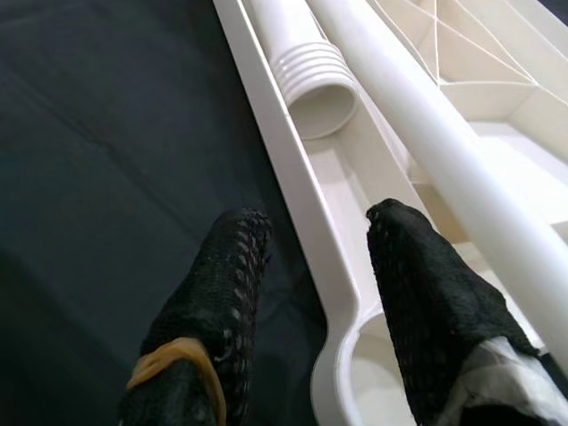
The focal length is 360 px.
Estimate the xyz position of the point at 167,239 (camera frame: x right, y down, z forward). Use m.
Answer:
(-0.053, 0.012, 0.165)

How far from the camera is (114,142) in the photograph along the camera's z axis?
18.6cm

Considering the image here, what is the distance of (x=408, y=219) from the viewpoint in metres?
0.082

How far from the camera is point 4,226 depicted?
5.89 inches

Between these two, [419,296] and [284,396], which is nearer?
[419,296]

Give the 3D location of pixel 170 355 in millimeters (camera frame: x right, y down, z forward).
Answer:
(-18, 22, 56)

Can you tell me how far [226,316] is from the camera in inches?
2.39

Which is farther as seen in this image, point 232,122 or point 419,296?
point 232,122

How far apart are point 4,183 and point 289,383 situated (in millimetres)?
150

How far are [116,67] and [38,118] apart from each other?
56 mm

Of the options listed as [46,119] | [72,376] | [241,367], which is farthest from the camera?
[46,119]

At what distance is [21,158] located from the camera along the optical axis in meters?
0.168

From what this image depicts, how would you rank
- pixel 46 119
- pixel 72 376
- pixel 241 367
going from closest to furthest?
pixel 241 367 < pixel 72 376 < pixel 46 119

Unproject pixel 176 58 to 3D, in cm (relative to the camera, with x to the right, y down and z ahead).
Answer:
(-6.8, -9.9, 22.9)

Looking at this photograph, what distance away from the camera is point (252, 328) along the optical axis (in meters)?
0.068

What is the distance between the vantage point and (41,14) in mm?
220

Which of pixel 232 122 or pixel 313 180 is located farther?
pixel 232 122

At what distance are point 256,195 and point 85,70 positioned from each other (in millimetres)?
124

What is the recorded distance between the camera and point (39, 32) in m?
0.212

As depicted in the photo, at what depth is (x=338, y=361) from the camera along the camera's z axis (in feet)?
0.400

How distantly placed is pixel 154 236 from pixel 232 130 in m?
0.080

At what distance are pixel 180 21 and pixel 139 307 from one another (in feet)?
0.655

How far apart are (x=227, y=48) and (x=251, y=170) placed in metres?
0.105
